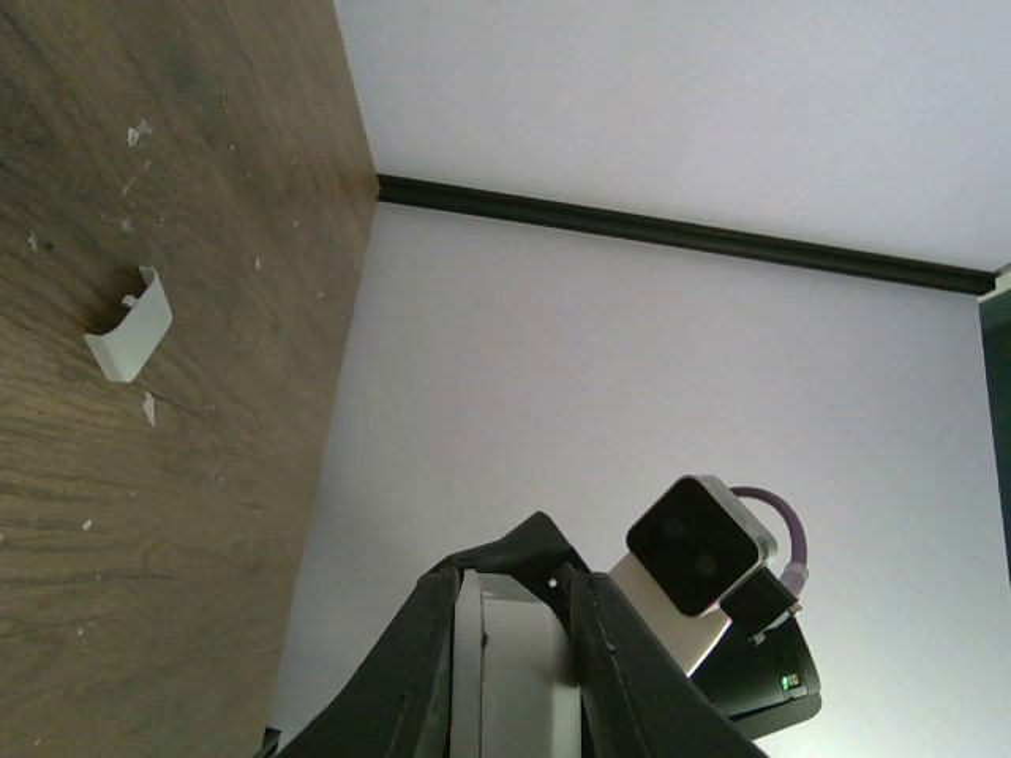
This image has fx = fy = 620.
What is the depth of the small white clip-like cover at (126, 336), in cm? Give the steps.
Physical size ≈ 5.3 cm
Opposite edges: (101, 368), (163, 290)
Apparent size = √((163 − 101)² + (368 − 290)²) = 100 px
Distance from the camera = focal length × physical size ÷ apparent size = 620 × 5.3 ÷ 100 = 32.9 cm
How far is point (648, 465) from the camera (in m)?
0.841
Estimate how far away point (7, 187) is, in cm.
23.2
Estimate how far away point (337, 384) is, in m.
0.784
